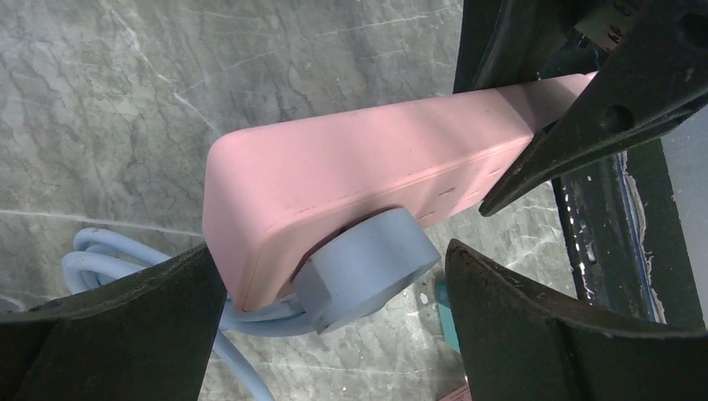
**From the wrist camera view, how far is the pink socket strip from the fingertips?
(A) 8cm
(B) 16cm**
A

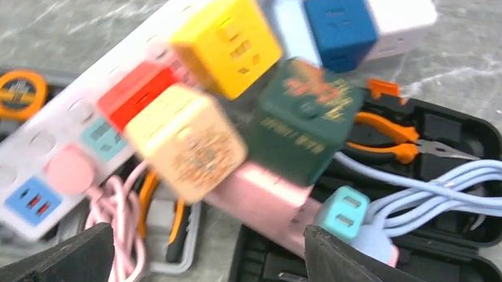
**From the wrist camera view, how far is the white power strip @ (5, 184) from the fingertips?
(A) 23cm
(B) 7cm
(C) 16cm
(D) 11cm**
A

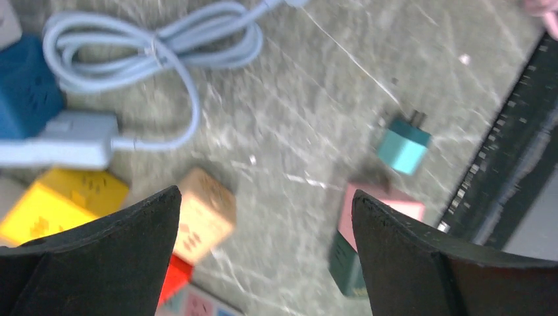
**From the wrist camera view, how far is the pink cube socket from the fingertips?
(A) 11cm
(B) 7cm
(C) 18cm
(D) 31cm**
C

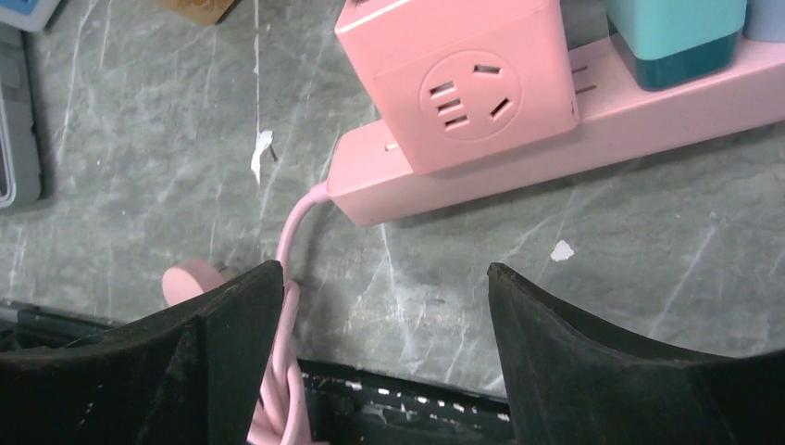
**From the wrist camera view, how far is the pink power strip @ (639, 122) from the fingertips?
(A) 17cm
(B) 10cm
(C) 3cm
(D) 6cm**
B

